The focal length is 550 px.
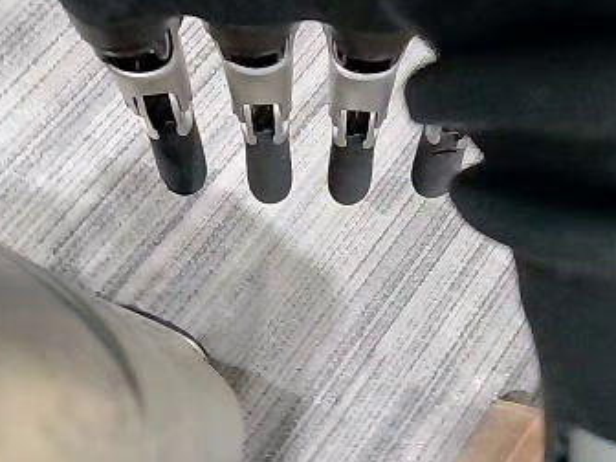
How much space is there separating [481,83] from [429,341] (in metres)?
0.497

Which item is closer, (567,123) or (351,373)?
(567,123)

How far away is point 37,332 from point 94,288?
0.398 metres

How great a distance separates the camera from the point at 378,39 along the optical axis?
0.385 ft

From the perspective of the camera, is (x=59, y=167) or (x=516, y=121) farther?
(x=59, y=167)

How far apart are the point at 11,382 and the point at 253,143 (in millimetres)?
112

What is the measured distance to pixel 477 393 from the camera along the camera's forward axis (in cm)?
53.1

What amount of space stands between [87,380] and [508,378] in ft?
1.681

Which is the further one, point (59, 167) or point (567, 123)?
point (59, 167)

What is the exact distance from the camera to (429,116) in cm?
6.8

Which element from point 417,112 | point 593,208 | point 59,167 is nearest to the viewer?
point 593,208

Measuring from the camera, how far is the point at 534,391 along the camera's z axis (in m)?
0.546

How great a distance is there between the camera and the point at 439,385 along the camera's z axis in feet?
1.716

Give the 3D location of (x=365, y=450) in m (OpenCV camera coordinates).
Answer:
(0.055, 0.207, 0.499)

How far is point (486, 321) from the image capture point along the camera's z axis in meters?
0.543

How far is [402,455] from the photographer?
50.6 centimetres

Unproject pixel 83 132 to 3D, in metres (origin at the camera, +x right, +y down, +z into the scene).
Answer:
(-0.194, -0.083, 0.491)

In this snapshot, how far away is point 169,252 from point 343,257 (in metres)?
0.159

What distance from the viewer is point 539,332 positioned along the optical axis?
0.199ft

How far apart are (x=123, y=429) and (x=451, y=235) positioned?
46.9cm

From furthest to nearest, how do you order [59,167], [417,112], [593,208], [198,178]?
[59,167] > [198,178] > [417,112] > [593,208]

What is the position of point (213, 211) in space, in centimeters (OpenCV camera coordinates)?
(-8.5, -1.6, 50.2)

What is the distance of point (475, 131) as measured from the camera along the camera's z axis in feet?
0.203
